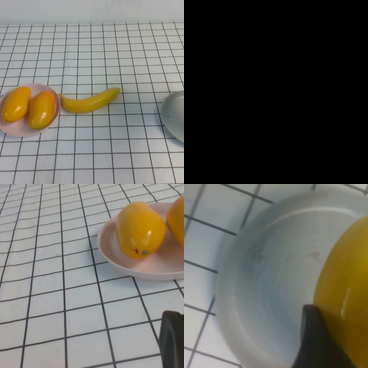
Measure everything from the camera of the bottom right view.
The distance from the camera to the banana at column 358, row 283 is 4 in.
From the look of it, the point at column 222, row 322 is 8 in from the camera.
The z-distance from the camera to the point at column 260, row 248 is 9 in.
The Euclidean distance from the point at column 252, row 334 to the banana at column 358, row 283 measures 6 in.
The distance between the lens and the point at column 252, row 334 is 9 in.
Looking through the camera, the point at column 255, row 261 is about 9 in away.
The z-distance from the camera to the point at column 201, row 287 is 9 in.
Along the camera's viewing axis, the point at column 197, row 200 is 9 in out.
